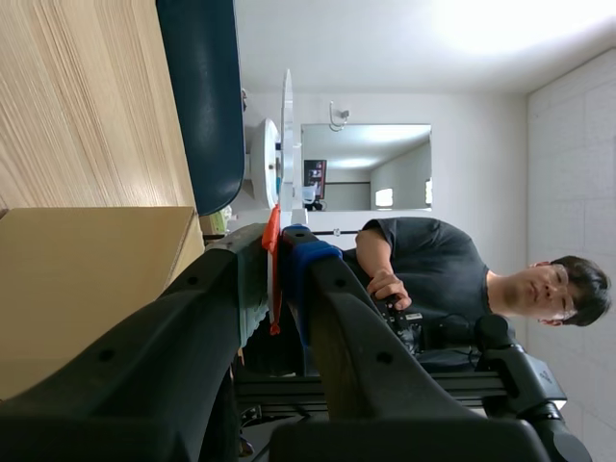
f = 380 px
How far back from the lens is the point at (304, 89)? around 2.42 m
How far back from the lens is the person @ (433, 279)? around 1.06 m
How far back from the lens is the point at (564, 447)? around 0.71 m
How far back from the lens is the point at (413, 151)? around 2.66 m
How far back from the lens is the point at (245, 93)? around 2.44 m
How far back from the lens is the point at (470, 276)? around 1.08 m
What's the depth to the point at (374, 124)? around 2.47 m
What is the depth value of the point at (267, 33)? around 1.77 m
